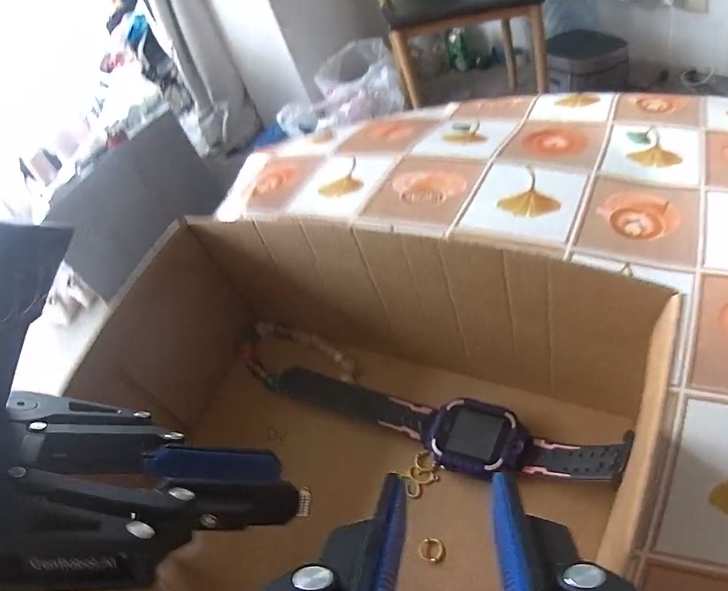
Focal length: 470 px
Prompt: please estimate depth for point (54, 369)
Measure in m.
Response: 1.22

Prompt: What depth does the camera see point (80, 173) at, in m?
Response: 1.20

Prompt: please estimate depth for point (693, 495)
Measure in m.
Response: 0.15

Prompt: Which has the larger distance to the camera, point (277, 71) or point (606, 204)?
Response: point (277, 71)

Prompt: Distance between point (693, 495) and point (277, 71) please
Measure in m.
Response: 1.64

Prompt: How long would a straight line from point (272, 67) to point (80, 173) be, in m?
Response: 0.71

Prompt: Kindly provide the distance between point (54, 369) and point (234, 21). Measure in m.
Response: 1.23

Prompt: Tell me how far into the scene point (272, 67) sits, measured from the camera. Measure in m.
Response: 1.47

